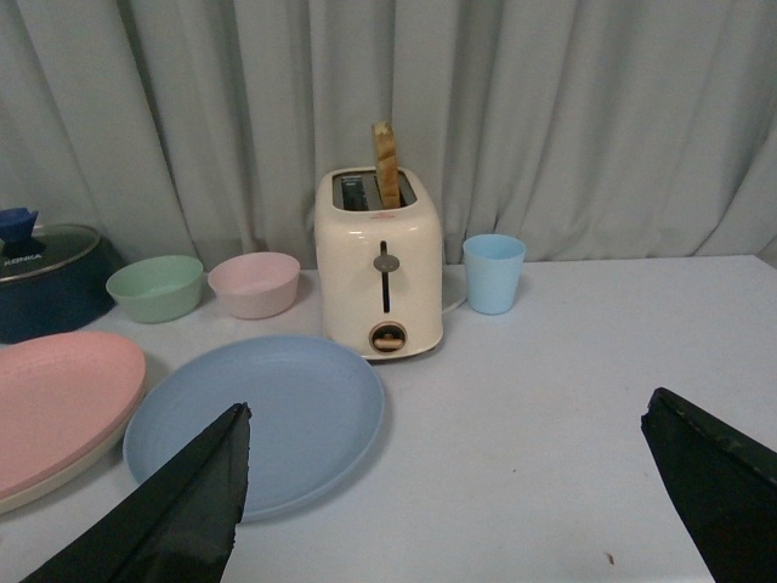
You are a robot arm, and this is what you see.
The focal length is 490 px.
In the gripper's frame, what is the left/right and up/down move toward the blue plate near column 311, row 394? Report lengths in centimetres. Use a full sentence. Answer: To center the blue plate near column 311, row 394 on the tool axis, the gripper moves 8.8 centimetres left and 26.2 centimetres down.
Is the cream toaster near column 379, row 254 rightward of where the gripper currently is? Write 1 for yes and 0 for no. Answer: 0
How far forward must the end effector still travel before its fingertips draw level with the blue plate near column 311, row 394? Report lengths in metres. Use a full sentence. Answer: The approach-axis offset between the TCP and the blue plate near column 311, row 394 is 0.301 metres.
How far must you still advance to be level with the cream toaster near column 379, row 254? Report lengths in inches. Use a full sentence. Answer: Only counting the approach direction, the cream toaster near column 379, row 254 is forward of the fingertip plane by 13.7 inches.
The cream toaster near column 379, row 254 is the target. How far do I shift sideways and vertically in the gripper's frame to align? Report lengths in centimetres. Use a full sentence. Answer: In the gripper's frame, pointing the fingers straight at the cream toaster near column 379, row 254 calls for a shift of 1.8 centimetres left and 12.8 centimetres down.
